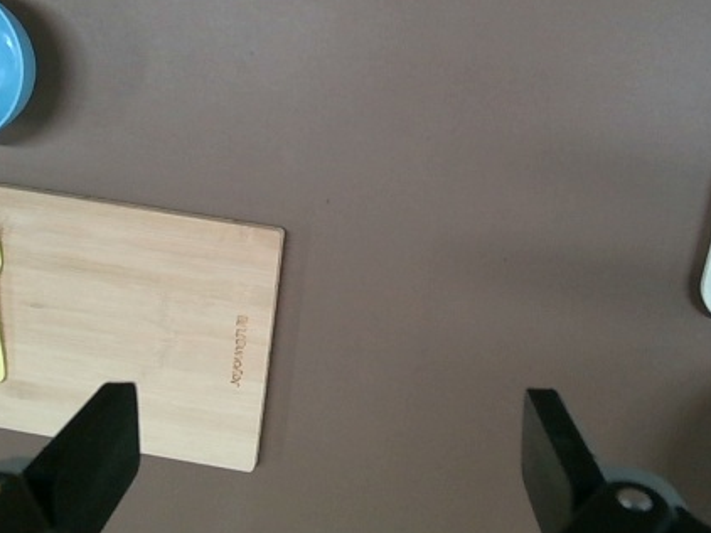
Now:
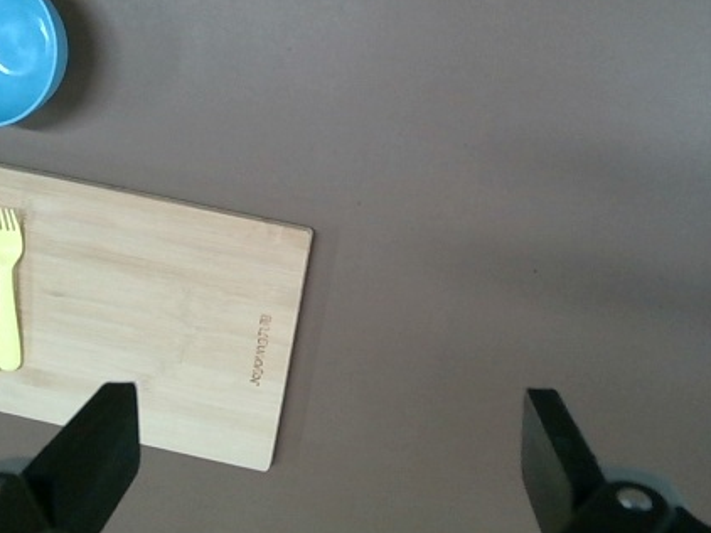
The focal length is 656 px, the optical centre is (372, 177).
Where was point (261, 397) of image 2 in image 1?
[243, 398]
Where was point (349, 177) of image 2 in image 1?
[317, 176]
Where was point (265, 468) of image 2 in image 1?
[249, 468]
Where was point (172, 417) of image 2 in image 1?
[155, 422]
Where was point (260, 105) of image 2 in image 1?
[226, 109]
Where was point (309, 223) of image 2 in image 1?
[280, 223]
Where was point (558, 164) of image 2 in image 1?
[521, 152]
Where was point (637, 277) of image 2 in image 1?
[606, 260]
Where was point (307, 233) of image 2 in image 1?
[278, 233]
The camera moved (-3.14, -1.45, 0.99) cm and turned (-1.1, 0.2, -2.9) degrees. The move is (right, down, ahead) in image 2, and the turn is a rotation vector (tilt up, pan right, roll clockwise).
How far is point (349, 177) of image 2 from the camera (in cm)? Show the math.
Match in image 1: (317, 176)
Lens distortion: small
Corrected for the turn = (317, 176) rotated by (1.1, -0.2, 2.9) degrees = (315, 161)
Disparity in x = 315 − 349 = -34 px
Pixels from centre = 315 − 372 = -57 px
Depth = (focal length × move right − pixels from centre × move ahead) / disparity = (656 × (-3.14) − (-57) × 0.99) / (-34) = (-2059.84 − (-56.43)) / (-34) = -2003.41 / (-34) = 58.9 cm
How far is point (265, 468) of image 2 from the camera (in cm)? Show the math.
Match in image 1: (249, 468)
Lens distortion: small
Corrected for the turn = (249, 468) rotated by (1.1, -0.2, 2.9) degrees = (234, 447)
Disparity in x = 234 − 265 = -31 px
Pixels from centre = 234 − 372 = -138 px
Depth = (focal length × move right − pixels from centre × move ahead) / disparity = (656 × (-3.14) − (-138) × 0.99) / (-31) = (-2059.84 − (-136.62)) / (-31) = -1923.22 / (-31) = 62.0 cm
